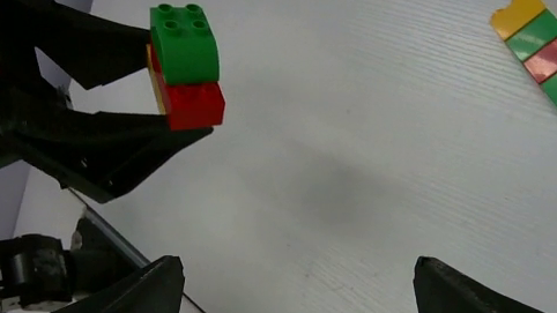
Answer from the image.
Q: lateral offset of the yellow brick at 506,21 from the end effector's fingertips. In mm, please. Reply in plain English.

141 mm to the right to line up with the yellow brick at 506,21.

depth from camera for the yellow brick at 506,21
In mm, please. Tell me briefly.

Maybe 307 mm.

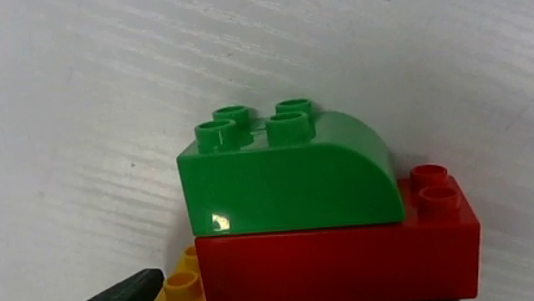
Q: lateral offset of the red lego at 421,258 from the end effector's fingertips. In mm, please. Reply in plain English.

33 mm to the right to line up with the red lego.

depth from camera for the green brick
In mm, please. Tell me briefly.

Maybe 105 mm.

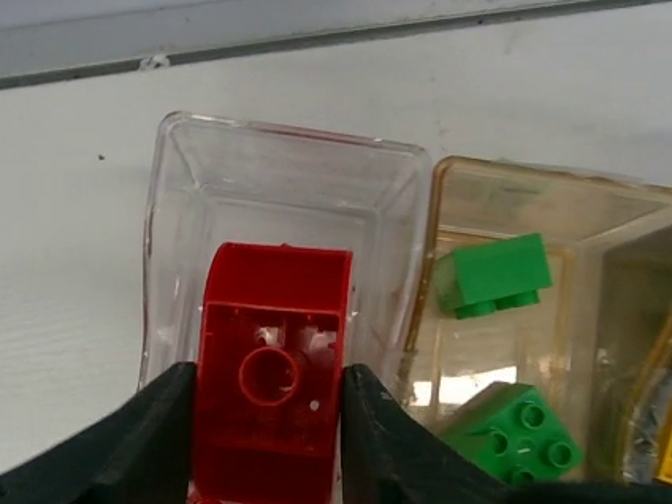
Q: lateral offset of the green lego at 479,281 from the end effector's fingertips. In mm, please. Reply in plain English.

70 mm to the right to line up with the green lego at 479,281.

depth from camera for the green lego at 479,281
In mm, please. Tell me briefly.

Maybe 207 mm.

